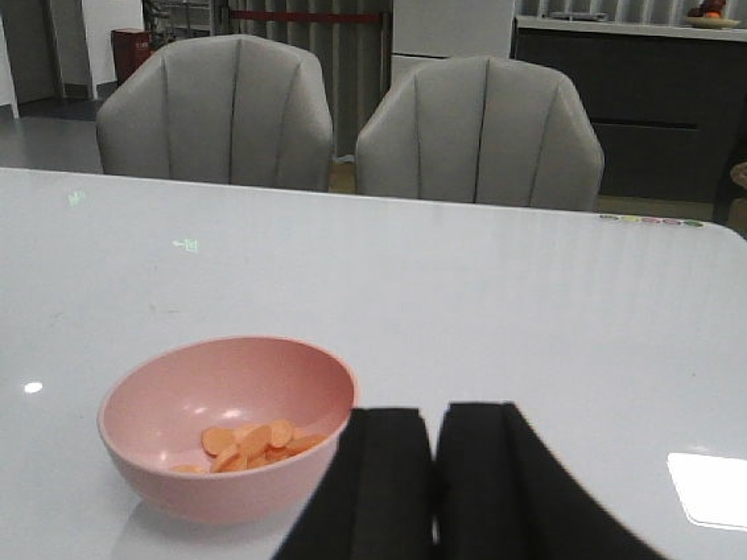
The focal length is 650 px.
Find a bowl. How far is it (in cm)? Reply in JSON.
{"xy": [227, 383], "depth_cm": 41.6}
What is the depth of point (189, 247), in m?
0.708
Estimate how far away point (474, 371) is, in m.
0.504
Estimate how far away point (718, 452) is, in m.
0.431
